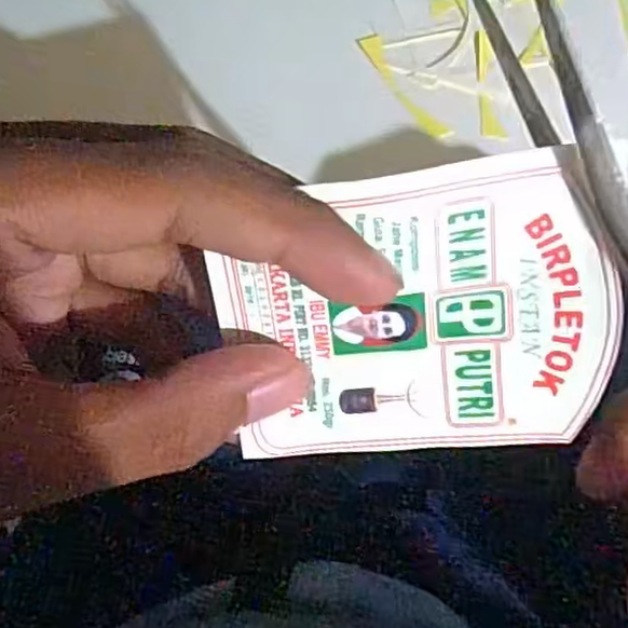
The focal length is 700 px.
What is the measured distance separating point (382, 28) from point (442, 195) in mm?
212

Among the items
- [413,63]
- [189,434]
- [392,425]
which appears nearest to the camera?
[189,434]

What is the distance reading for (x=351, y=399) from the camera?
15.0 centimetres

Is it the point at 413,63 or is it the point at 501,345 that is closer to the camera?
the point at 501,345

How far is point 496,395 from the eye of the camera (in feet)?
0.484

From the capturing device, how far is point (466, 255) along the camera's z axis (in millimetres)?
137

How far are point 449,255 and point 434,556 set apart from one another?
0.820 feet

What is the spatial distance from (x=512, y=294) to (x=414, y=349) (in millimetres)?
21

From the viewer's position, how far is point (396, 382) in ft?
0.487

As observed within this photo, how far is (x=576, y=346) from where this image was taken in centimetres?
14.2

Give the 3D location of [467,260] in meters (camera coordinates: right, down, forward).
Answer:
(0.029, -0.010, 0.138)

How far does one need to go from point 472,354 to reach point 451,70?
0.200 meters

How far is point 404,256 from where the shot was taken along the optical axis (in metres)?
0.135

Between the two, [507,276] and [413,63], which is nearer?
[507,276]

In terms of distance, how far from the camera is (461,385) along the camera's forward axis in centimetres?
14.8

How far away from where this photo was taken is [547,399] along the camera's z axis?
0.479 feet

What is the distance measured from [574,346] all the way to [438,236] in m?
0.034

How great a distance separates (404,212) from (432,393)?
0.040 metres

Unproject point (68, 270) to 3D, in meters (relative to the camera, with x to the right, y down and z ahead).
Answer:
(-0.052, -0.009, 0.142)

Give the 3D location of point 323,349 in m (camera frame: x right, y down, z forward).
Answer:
(0.002, 0.007, 0.146)

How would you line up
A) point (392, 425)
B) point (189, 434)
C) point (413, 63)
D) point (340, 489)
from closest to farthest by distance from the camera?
point (189, 434)
point (392, 425)
point (413, 63)
point (340, 489)

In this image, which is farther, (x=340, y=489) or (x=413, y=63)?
(x=340, y=489)

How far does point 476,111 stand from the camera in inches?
11.88
